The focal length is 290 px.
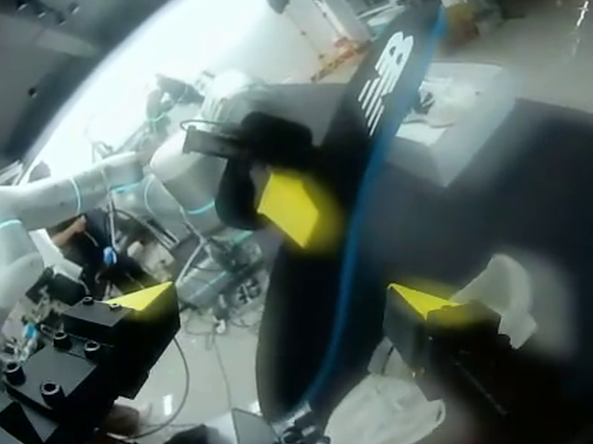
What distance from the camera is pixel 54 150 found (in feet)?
11.185

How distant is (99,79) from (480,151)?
4.827 m

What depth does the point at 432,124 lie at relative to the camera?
24.06 inches

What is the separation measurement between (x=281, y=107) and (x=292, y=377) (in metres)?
0.243

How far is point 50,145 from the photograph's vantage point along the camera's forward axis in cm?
334.8

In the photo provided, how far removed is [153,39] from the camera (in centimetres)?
336.0

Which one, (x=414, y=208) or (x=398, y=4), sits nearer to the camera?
(x=414, y=208)

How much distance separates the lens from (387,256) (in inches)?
18.85

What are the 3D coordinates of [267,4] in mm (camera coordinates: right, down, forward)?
(-437, -3413, 3645)

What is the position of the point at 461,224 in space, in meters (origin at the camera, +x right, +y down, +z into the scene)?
(0.264, 0.012, 0.413)

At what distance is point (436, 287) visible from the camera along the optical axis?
378 millimetres

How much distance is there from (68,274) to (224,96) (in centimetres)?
417.5

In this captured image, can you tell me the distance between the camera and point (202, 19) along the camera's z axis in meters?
3.475

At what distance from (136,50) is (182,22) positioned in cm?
82.5

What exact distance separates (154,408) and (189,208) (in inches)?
78.78

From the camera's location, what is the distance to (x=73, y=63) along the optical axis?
9.817 ft

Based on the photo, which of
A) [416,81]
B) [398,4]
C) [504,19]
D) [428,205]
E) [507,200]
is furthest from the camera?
[398,4]

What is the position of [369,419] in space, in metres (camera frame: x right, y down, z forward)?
(0.076, 0.209, 0.245)

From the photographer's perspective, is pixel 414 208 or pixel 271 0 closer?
pixel 414 208

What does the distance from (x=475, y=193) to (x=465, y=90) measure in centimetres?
26.7

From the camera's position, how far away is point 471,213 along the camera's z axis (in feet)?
1.353

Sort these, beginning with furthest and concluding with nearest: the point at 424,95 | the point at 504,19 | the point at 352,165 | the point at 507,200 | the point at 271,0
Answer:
the point at 271,0
the point at 504,19
the point at 424,95
the point at 507,200
the point at 352,165

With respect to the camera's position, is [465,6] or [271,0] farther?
[271,0]
